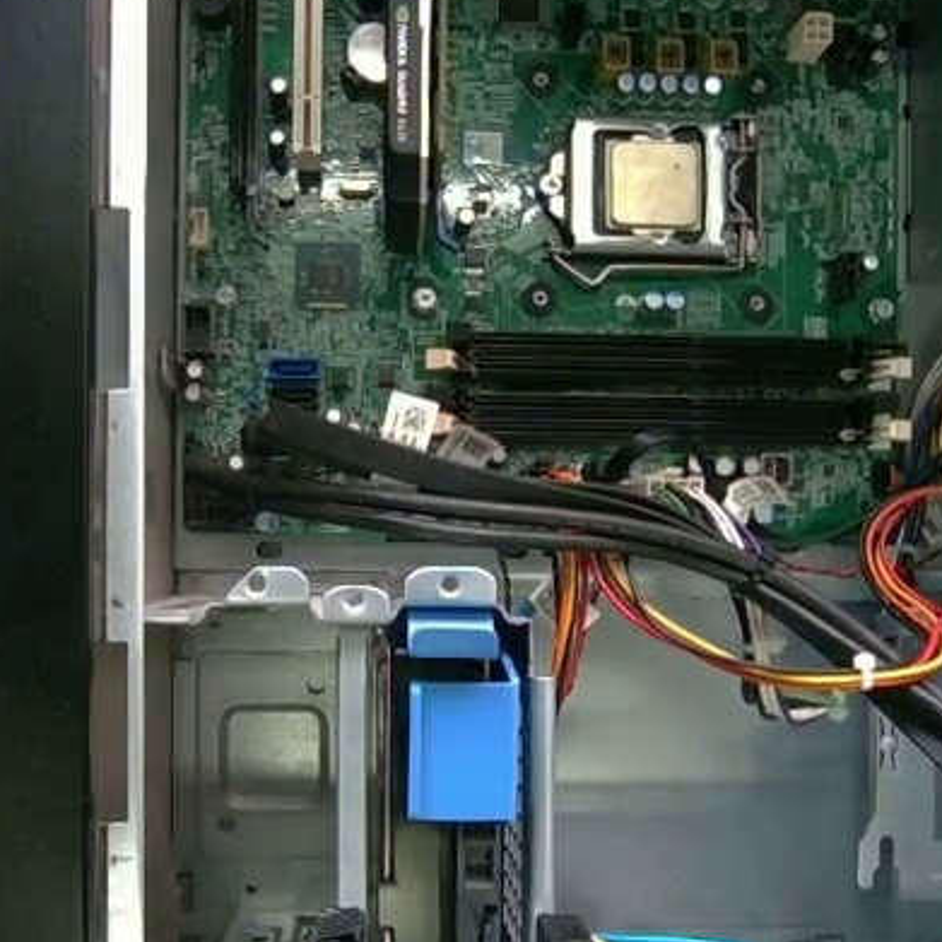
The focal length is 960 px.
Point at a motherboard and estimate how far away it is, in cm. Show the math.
Pixel: (511, 225)
Opposite edges: (184, 258), (897, 258)
Apparent span = 897 - 184 = 713 px
True span ≈ 24.3 cm
Depth = focal length × true span / apparent span = 960 × 24.3 / 713 = 32.7 cm
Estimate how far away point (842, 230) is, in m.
0.324
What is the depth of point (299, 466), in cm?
28.6
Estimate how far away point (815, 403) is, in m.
0.317
